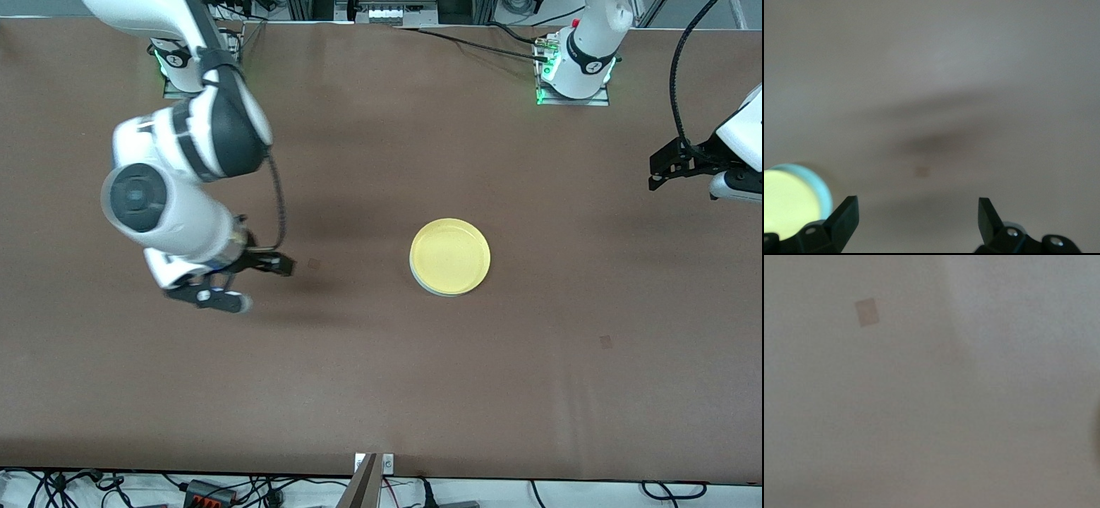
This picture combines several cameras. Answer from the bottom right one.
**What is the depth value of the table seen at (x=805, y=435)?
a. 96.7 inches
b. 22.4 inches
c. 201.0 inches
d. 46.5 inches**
b.

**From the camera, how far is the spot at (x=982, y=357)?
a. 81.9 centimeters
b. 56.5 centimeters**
b.

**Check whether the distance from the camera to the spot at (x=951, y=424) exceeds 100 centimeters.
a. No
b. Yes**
a.

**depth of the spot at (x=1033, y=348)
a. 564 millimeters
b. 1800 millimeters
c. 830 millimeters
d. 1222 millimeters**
a.

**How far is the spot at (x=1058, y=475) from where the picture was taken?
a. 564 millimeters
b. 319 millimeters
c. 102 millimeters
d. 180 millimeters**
a.

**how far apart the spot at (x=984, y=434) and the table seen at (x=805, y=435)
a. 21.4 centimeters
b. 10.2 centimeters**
a.

